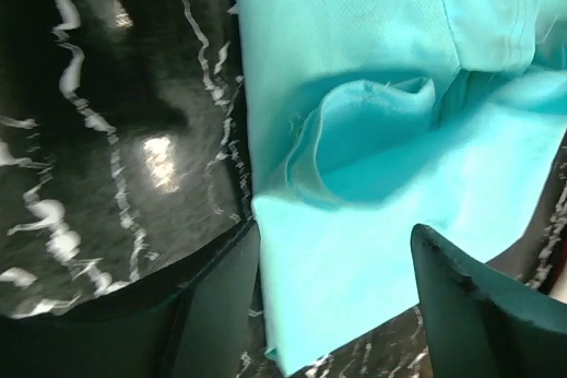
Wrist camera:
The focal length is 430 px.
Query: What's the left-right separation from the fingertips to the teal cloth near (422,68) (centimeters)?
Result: right by 3.9
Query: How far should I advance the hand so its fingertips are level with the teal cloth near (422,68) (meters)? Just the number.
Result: 0.084
